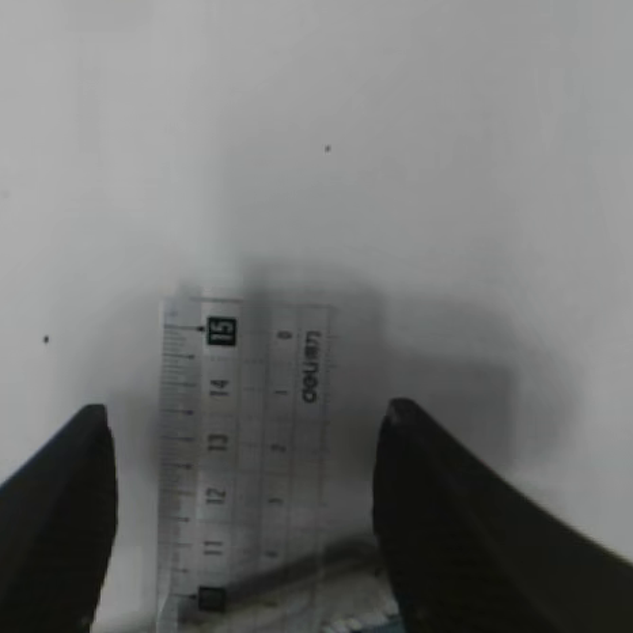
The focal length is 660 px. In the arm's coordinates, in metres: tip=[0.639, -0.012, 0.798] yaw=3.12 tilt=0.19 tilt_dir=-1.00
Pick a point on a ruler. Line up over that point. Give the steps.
Ruler: pixel (246, 429)
Going straight down, the gripper lands at: (242, 414)
Gap right in the picture ≈ 0.001 m
Gap up in the picture ≈ -0.003 m
Picture right, in the arm's axes = (cos(yaw), sin(yaw)) = (cos(3.12), sin(3.12)) = (-1.000, 0.022)
Picture up, in the arm's axes = (-sin(yaw), cos(yaw)) = (-0.022, -1.000)
Move = gap right × picture right + gap up × picture up = 0.001 × (-1.000, 0.022) + (-0.003) × (-0.022, -1.000) = (-0.001, 0.003) m
Goal = tip + move = (0.639, -0.012) + (-0.001, 0.003) = (0.638, -0.009) m
Length of the move = √((-0.001)² + 0.003²) = 0.003 m
Lined up before moving (within 0.02 m)? 0.003 < 0.02, so yes
